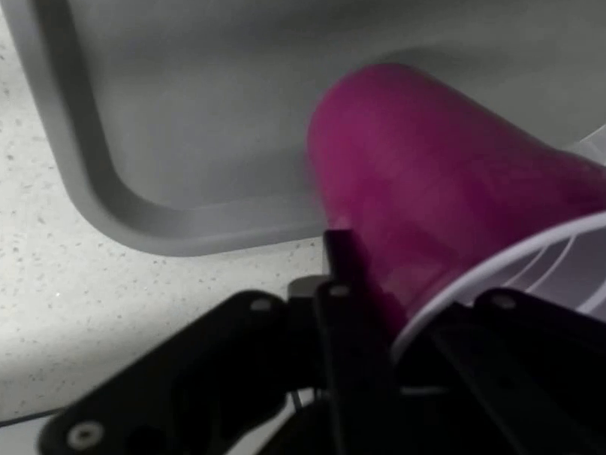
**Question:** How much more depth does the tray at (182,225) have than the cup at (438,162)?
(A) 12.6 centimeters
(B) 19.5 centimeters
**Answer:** (A) 12.6 centimeters

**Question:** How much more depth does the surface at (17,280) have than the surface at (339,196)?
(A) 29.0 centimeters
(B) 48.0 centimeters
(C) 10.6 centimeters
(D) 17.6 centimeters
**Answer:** (C) 10.6 centimeters

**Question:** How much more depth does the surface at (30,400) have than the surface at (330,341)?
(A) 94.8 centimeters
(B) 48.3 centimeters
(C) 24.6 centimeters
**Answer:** (C) 24.6 centimeters

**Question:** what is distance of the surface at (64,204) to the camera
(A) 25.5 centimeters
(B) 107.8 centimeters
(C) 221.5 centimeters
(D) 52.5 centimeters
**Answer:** (A) 25.5 centimeters

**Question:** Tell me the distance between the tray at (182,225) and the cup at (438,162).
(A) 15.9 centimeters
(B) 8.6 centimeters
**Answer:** (A) 15.9 centimeters

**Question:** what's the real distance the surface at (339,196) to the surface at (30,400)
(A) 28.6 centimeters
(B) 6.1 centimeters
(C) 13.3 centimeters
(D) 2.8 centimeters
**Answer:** (A) 28.6 centimeters

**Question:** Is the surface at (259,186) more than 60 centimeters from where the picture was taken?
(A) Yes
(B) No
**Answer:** (B) No

